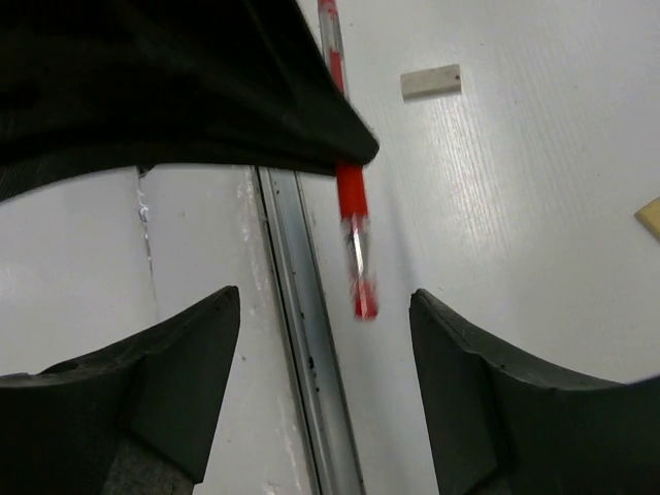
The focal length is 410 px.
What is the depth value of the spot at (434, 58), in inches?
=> 15.1
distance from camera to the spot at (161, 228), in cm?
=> 46.0
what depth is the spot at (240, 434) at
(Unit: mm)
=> 407
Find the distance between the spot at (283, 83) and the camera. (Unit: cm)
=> 12.1
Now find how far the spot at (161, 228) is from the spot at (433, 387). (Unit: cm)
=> 42.1
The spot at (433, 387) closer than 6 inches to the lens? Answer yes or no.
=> yes
